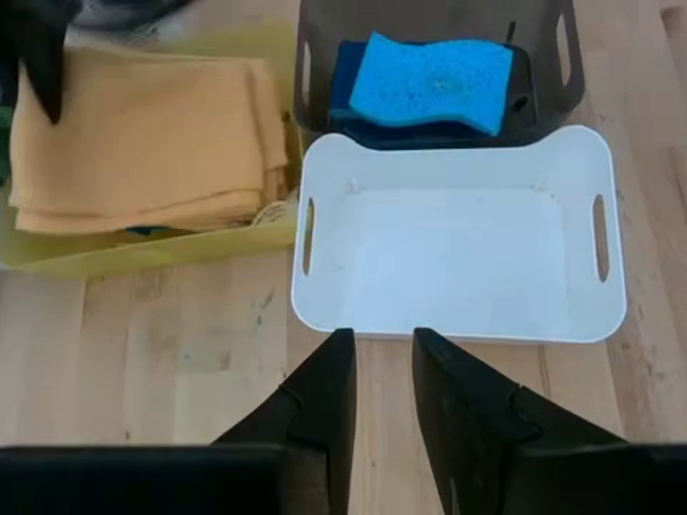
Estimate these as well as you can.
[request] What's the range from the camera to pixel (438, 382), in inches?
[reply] 3.3 inches
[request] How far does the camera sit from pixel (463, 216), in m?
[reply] 0.367 meters
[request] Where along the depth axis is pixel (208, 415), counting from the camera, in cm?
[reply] 35.7 centimeters
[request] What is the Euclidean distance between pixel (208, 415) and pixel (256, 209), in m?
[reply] 0.165 meters
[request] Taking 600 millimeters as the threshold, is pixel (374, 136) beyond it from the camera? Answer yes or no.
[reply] no
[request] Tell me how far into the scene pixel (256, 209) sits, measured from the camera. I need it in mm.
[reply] 348 millimeters
